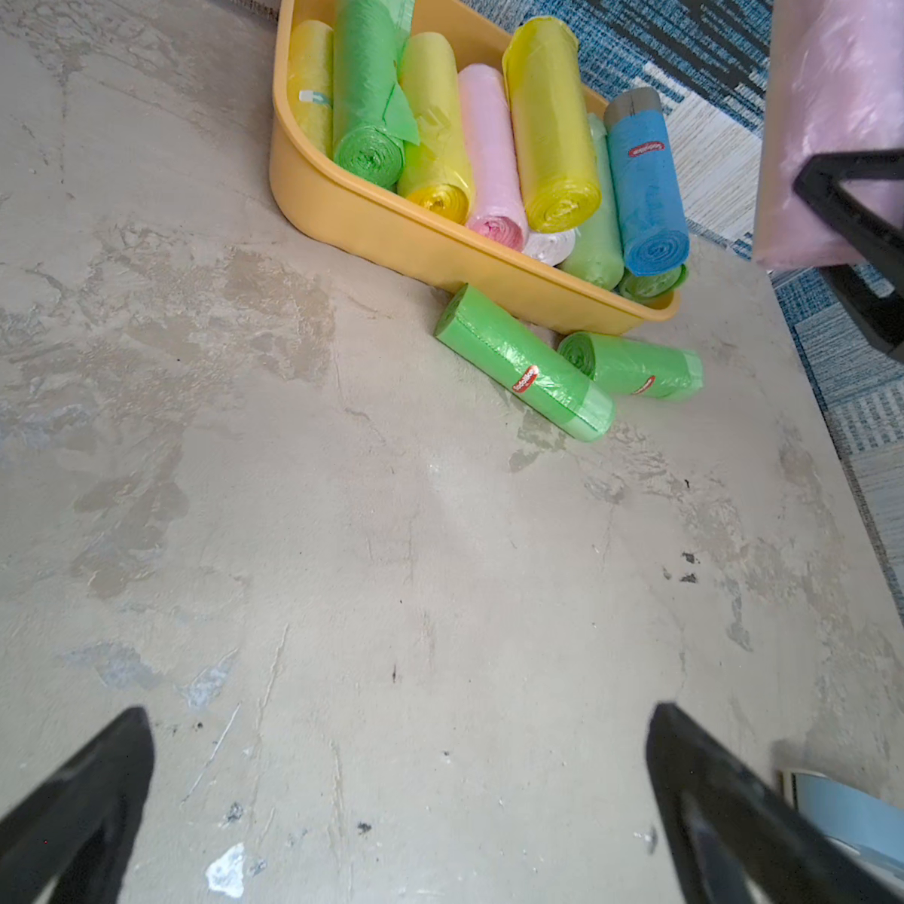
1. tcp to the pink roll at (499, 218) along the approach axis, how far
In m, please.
0.27 meters.
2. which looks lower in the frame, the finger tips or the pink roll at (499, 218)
In the frame, the finger tips appear lower than the pink roll at (499, 218).
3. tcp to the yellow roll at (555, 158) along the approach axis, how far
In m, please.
0.30 meters.
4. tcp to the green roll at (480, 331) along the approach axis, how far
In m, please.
0.28 meters.
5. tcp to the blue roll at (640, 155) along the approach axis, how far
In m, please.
0.36 meters.
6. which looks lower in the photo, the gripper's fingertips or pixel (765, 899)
Pixel (765, 899) is lower in the photo.
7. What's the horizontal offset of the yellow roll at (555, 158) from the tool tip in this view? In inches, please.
4 inches right, more or less.
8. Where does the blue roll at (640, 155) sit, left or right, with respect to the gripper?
Pretty sure it's right.
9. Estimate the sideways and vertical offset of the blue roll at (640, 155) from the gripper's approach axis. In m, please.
Move the gripper 0.18 meters right and 0.09 meters up.
